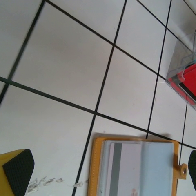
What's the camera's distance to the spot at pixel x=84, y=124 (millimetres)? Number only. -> 193
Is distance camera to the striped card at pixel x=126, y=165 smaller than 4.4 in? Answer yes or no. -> No.
